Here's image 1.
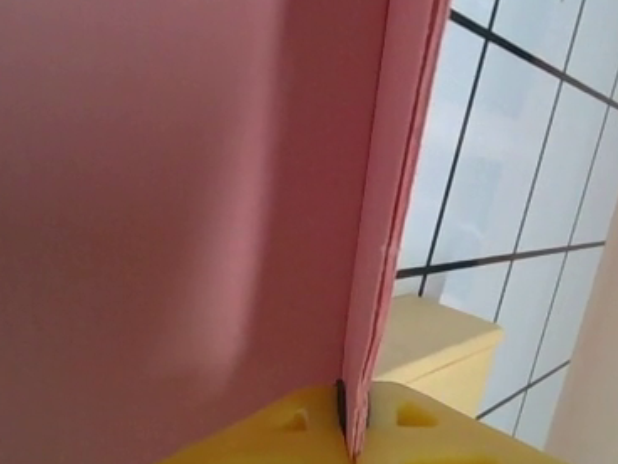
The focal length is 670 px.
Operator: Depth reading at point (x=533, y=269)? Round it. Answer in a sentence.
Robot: In camera coordinates, point (x=533, y=269) has a depth of 39 centimeters.
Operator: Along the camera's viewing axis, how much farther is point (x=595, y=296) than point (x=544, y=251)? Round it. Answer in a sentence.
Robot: Compared with point (x=544, y=251), point (x=595, y=296) is farther from the lens by 14 centimeters.
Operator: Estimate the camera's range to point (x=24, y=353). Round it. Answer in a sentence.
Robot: The estimated depth of point (x=24, y=353) from the camera is 13 centimeters.
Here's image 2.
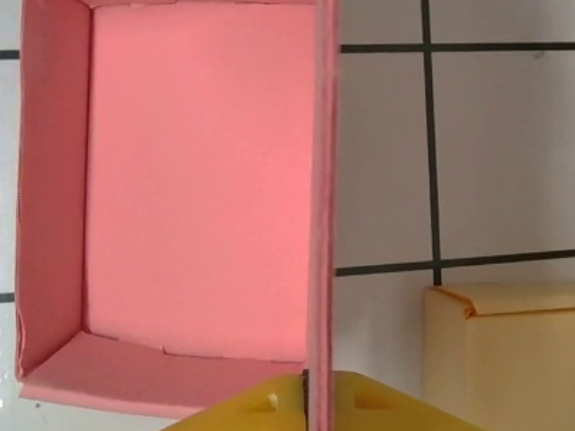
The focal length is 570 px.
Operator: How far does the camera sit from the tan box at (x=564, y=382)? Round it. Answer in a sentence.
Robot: Judging by eye, the tan box at (x=564, y=382) is 23 centimeters from the camera.
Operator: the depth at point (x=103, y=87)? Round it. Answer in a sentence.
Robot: The distance between the lens and point (x=103, y=87) is 24 centimeters.
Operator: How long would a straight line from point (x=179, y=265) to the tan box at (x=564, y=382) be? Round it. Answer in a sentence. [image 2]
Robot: A straight line from point (x=179, y=265) to the tan box at (x=564, y=382) would be 16 centimeters long.
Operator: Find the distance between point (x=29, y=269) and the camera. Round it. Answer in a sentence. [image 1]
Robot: The depth of point (x=29, y=269) is 12 centimeters.
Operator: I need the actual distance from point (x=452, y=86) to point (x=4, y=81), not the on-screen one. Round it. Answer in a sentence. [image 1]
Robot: The real-world distance between point (x=452, y=86) and point (x=4, y=81) is approximately 18 centimeters.
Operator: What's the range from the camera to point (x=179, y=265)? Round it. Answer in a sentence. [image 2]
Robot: The depth of point (x=179, y=265) is 24 centimeters.
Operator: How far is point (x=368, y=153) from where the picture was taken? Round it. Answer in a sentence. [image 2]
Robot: The distance from the camera to point (x=368, y=153) is 26 centimeters.
